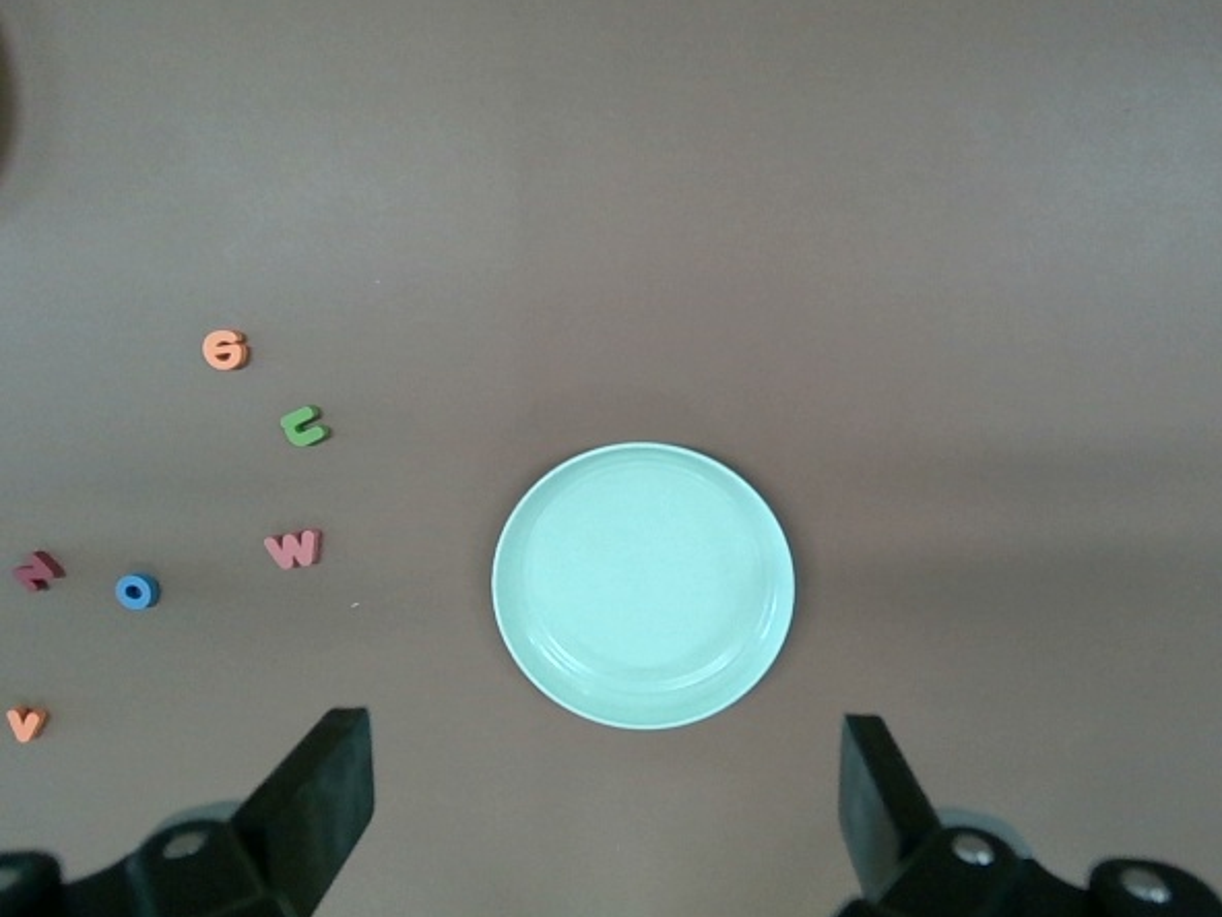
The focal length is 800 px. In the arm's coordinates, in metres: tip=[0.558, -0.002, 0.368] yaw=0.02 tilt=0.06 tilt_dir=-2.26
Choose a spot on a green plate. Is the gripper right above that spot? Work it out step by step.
Green plate: at (642, 585)
Spot straight below the gripper: (663, 448)
Error right in the picture ≈ -0.016 m
Error up in the picture ≈ -0.098 m
Picture right, in the arm's axes = (cos(yaw), sin(yaw)) = (cos(0.02), sin(0.02)) = (1.000, 0.020)
Picture up, in the arm's axes = (-sin(yaw), cos(yaw)) = (-0.020, 1.000)
Move = error right * picture right + error up * picture up = -0.016 * (1.000, 0.020) + (-0.098) * (-0.020, 1.000) = (-0.014, -0.098) m
New position = tip + move = (0.558, -0.002) + (-0.014, -0.098) = (0.544, -0.100) m
Length of the move = sqrt((-0.014)^2 + (-0.098)^2) = 0.099 m
Lined up (within 0.02 m)? 0.099 >= 0.02, so no
